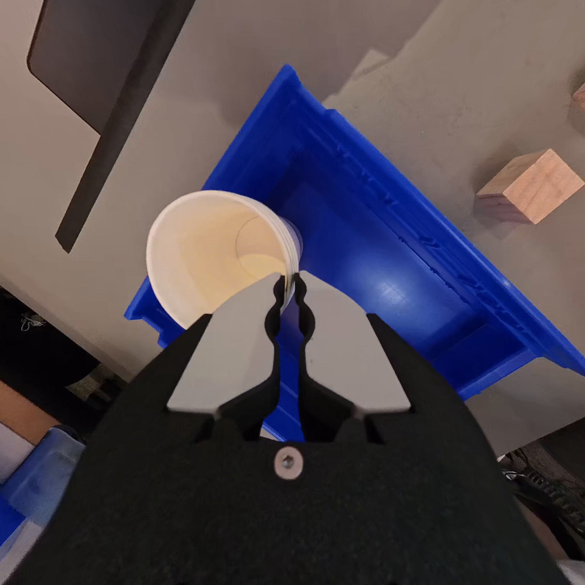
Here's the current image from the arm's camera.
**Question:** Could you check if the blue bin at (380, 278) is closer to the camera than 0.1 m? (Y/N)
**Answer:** N

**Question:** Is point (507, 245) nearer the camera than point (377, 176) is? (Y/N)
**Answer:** N

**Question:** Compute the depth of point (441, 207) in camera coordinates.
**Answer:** The depth is 0.234 m.

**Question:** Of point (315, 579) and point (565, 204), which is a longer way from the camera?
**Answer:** Point (565, 204) is further.

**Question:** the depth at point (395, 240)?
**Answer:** It's roughly 0.249 m from the lens.

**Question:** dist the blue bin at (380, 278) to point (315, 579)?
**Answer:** 0.251 m

